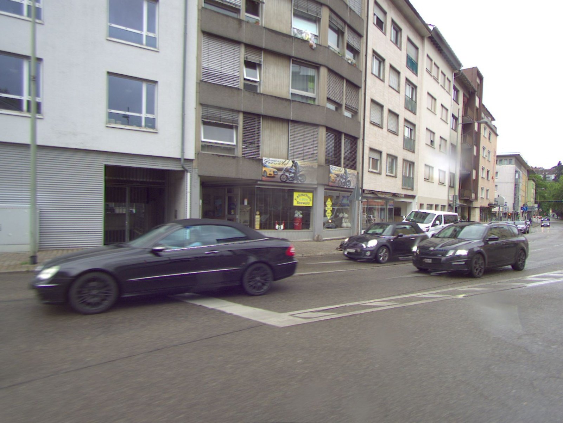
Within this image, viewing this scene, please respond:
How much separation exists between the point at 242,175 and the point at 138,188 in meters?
5.22

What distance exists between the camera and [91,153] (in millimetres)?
12709

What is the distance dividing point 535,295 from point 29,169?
1474 centimetres

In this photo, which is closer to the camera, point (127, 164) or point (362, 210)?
point (127, 164)

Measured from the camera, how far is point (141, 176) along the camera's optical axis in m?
16.6

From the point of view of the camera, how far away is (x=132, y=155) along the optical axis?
43.9ft

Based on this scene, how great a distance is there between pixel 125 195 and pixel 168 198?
1.90 metres

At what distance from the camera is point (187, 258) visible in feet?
19.3

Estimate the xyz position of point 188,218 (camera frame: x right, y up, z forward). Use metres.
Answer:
(-3.84, -0.28, 14.47)

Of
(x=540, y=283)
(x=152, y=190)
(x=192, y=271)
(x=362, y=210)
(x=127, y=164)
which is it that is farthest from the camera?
(x=362, y=210)

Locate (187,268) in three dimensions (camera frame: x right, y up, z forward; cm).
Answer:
(-158, -92, 583)

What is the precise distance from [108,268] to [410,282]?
6.17 meters

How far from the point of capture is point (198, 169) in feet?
47.3

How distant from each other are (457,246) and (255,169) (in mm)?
9143

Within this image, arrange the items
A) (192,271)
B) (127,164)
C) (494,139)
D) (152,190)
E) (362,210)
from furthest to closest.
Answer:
(494,139) > (362,210) > (152,190) > (127,164) > (192,271)

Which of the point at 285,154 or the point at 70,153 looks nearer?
the point at 70,153

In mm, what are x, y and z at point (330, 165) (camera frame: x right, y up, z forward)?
(2538, 2269, 17965)

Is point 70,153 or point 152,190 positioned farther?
point 152,190

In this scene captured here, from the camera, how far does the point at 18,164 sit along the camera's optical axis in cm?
1171

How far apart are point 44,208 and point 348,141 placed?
1544cm

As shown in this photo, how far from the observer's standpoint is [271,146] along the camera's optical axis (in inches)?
644

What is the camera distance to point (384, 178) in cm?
2358

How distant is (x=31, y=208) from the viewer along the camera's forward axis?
37.7 ft
